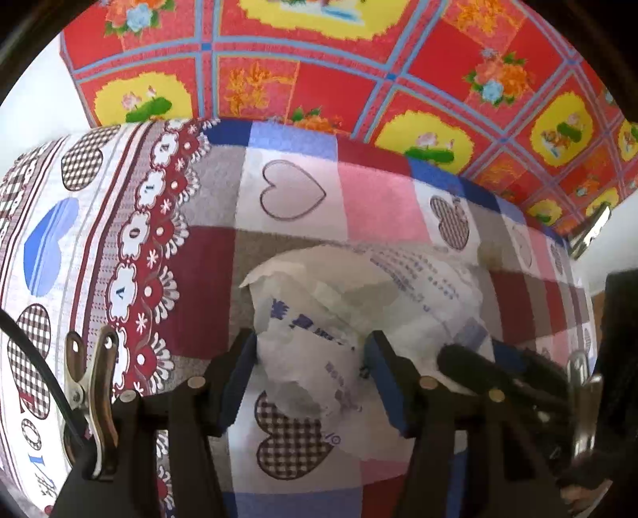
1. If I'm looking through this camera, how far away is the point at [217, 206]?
0.150 meters
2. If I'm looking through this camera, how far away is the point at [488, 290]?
0.180 meters
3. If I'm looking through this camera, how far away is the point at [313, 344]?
0.099 meters
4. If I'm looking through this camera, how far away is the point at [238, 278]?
0.137 meters
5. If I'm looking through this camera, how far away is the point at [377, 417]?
0.102 meters
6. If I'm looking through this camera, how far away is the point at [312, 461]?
0.107 meters
